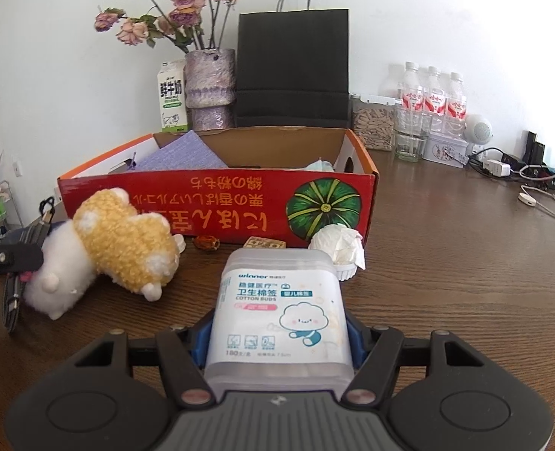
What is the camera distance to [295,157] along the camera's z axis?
1.418 feet

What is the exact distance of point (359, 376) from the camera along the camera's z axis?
61 millimetres

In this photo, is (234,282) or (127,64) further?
(127,64)

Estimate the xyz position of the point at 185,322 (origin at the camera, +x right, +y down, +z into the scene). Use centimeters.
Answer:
(-6.1, 6.3, 17.0)

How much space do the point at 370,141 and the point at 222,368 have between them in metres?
0.610

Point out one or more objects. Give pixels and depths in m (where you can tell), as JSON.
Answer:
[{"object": "red cardboard box", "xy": [219, 205], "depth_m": 0.230}, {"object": "purple pouch", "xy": [181, 156], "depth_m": 0.403}, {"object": "small tan block", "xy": [263, 242]}, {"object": "crumpled white tissue cup", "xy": [340, 247], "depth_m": 0.202}]

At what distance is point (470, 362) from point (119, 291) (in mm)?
227

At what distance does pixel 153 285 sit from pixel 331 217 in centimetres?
14.4

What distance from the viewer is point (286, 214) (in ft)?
0.742

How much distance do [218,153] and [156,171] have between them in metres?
0.236

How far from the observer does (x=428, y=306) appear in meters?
0.177

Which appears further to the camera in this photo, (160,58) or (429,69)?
(160,58)

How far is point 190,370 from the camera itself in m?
0.063

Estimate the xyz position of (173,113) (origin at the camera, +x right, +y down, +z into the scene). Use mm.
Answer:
(-272, -302, 666)

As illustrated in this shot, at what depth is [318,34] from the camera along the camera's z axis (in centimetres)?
50.5

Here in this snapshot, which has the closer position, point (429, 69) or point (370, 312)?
point (370, 312)

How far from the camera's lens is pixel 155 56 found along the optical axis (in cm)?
68.4

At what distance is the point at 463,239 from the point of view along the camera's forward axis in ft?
0.848
